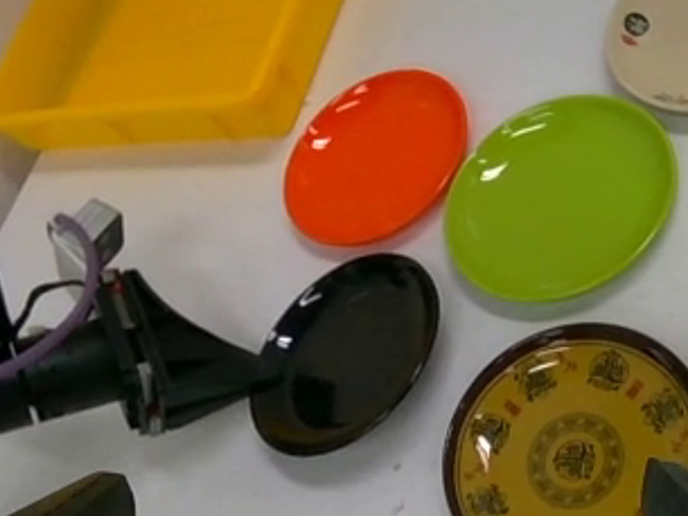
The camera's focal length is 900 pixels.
The camera sees the orange plate at a depth of 26 inches.
The real width of the orange plate is roughly 6 inches.
